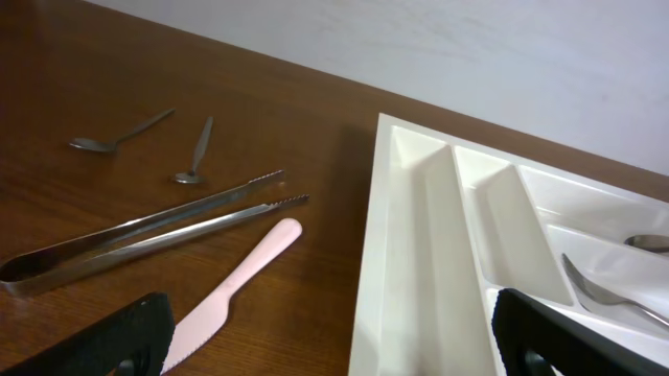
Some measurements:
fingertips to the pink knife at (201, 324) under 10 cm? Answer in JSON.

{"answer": false}

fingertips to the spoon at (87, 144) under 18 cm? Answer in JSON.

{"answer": false}

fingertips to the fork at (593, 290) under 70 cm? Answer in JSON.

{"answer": true}

